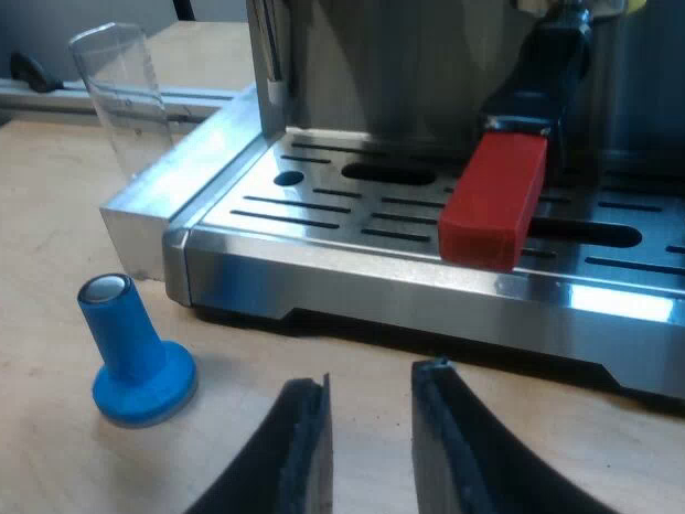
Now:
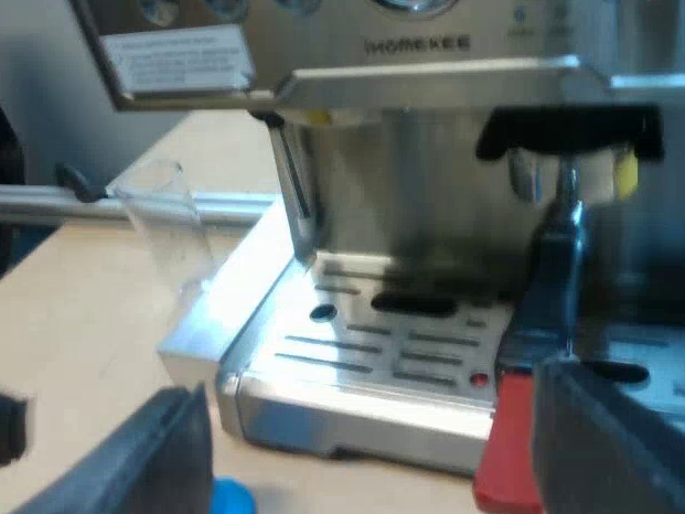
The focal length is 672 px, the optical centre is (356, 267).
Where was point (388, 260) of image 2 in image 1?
[363, 136]
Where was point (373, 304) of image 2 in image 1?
[344, 173]
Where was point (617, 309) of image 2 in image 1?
[607, 180]
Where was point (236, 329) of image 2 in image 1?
[190, 192]
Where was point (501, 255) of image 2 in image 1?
hidden
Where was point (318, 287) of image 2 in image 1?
[285, 156]
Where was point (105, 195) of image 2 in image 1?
[64, 86]
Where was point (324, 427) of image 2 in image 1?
[281, 285]
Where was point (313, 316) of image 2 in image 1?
[277, 180]
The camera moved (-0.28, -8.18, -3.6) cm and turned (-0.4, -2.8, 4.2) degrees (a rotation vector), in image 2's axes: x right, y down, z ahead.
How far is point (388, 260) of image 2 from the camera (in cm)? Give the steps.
Same point in image 1: (363, 136)
Lens distortion: small
Without the rotation = (363, 136) rotated by (0.4, 2.8, -4.2) degrees = (386, 130)
Shift in y = 130 − 260 = -130 px
Pixels from centre = 130 − 267 = -137 px
Depth = (focal length × move down − pixels from centre × move ahead) / shift = (672 × (-8.18) − (-137) × (-3.6)) / (-130) = (-5496.96 − 493.2) / (-130) = -5990.16 / (-130) = 46.1 cm
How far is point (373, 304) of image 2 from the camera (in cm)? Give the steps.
Same point in image 1: (344, 173)
Lens distortion: small
Without the rotation = (344, 173) rotated by (0.4, 2.8, -4.2) degrees = (370, 168)
Shift in y = 168 − 304 = -136 px
Pixels from centre = 168 − 267 = -99 px
Depth = (focal length × move down − pixels from centre × move ahead) / shift = (672 × (-8.18) − (-99) × (-3.6)) / (-136) = (-5496.96 − 356.4) / (-136) = -5853.36 / (-136) = 43.0 cm
